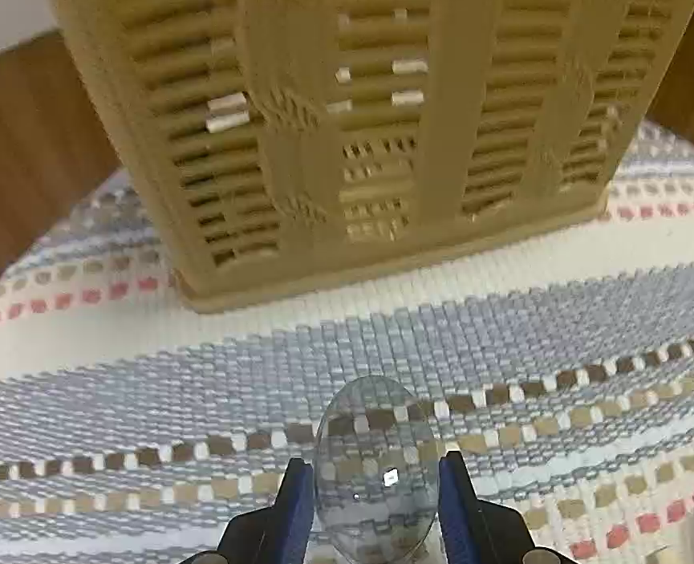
### Where along the depth axis is the beige slotted basket near 379,60, counting from the camera, in centimeters?
11

### Compute the depth of the spot at pixel 422,291 in camera coordinates. Report lengths in centimeters.
18

### How far do you reckon the beige slotted basket near 379,60 is from the spot at pixel 545,93, in centimeters?
6

### How far do you reckon the spot at pixel 15,542 is from the spot at pixel 585,456, in centimeters?
20

### Please report the distance between the lens and the spot at pixel 502,388. Report lengths in centimeters.
15

